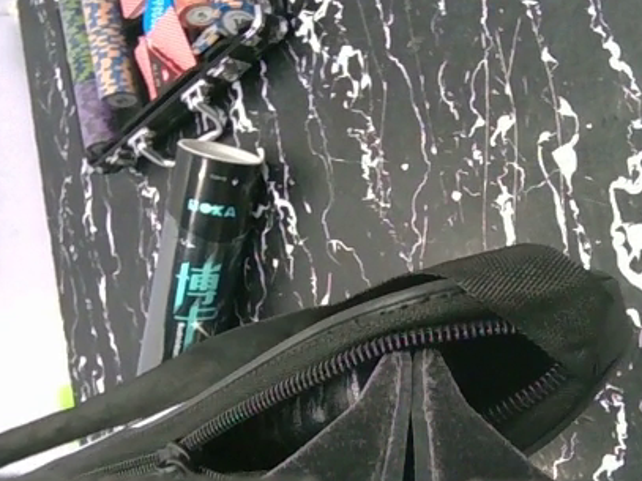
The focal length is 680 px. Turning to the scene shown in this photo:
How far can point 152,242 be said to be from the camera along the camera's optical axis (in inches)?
28.19

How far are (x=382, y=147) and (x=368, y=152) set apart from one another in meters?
0.014

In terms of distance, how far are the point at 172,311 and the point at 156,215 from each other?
16.1cm

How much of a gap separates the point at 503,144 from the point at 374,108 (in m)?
0.113

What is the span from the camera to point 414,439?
93 mm

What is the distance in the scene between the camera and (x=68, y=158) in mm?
848

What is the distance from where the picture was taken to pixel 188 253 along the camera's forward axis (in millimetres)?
559

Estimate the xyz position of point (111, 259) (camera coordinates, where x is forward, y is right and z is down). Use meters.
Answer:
(0.778, -0.224, 0.022)

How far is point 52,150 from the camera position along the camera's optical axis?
0.879 meters

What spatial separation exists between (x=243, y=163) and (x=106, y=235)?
11.64 inches

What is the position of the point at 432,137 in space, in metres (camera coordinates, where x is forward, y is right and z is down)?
(0.453, 0.075, -0.068)

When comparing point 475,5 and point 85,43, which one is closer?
point 475,5

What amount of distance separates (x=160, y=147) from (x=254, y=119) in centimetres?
13.2

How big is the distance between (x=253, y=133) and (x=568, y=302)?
1.541ft

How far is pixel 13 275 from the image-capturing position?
910 millimetres

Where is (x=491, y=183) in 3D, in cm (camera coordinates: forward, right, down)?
(41.9, 10.7, -3.6)

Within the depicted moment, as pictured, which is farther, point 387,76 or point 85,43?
point 85,43

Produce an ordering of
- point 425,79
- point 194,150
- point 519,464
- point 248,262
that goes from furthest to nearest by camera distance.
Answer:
point 248,262 → point 194,150 → point 425,79 → point 519,464

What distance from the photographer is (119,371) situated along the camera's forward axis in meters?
0.771

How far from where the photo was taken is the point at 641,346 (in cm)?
34.8

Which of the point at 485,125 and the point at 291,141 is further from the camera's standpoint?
the point at 291,141

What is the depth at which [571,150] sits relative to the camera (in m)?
0.379

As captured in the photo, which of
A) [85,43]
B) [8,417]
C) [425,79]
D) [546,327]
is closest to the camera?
[546,327]
